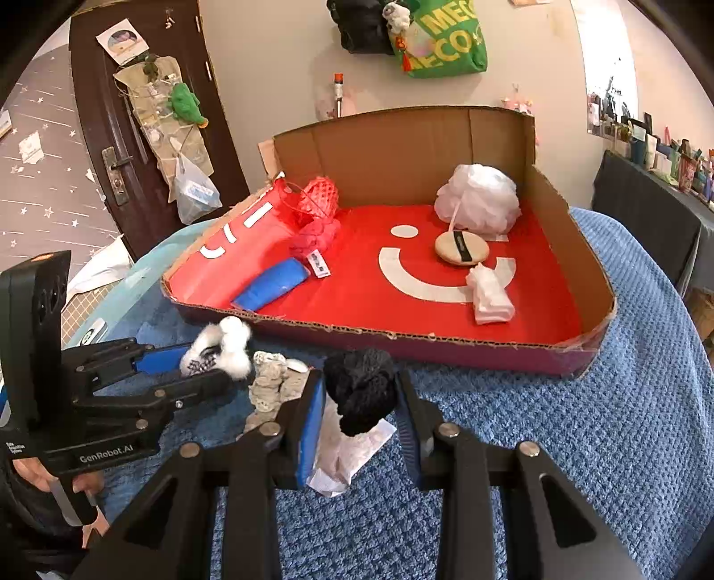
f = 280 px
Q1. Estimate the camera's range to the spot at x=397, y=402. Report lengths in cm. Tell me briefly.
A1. Close to 10.5 centimetres.

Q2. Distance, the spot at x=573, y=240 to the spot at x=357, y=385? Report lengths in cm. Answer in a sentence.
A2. I'd say 17.1 centimetres.

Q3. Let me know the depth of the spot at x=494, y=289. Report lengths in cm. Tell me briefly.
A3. 18.0 centimetres or so.

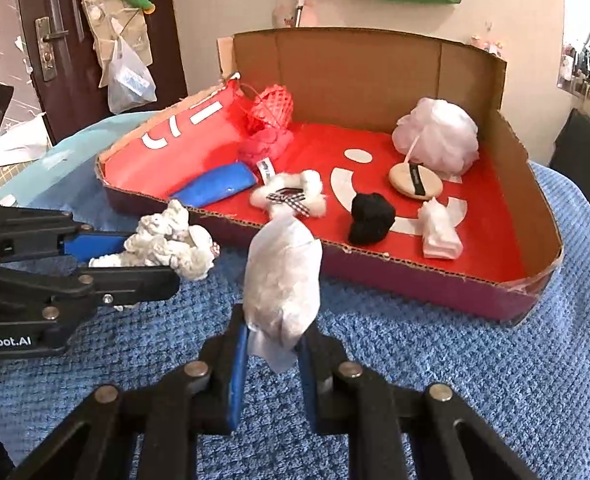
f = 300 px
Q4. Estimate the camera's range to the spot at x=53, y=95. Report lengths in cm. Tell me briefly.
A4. Close to 71.2 centimetres.

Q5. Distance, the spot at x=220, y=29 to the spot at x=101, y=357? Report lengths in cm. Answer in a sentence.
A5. I'd say 142.0 centimetres.

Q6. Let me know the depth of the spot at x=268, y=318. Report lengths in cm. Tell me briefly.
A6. 9.8 centimetres or so.

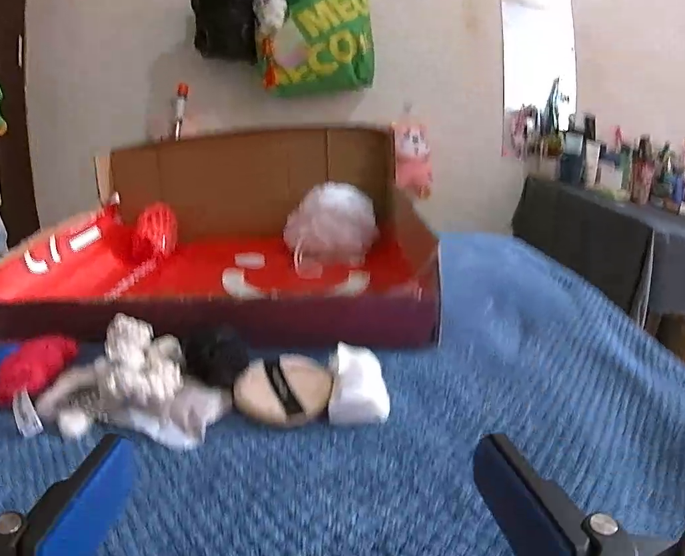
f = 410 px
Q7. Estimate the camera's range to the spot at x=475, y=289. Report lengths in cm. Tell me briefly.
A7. Close to 35.6 centimetres.

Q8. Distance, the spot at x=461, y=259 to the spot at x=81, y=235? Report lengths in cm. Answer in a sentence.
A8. I'd say 42.4 centimetres.

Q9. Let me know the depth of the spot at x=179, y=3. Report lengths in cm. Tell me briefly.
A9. 105.0 centimetres or so.

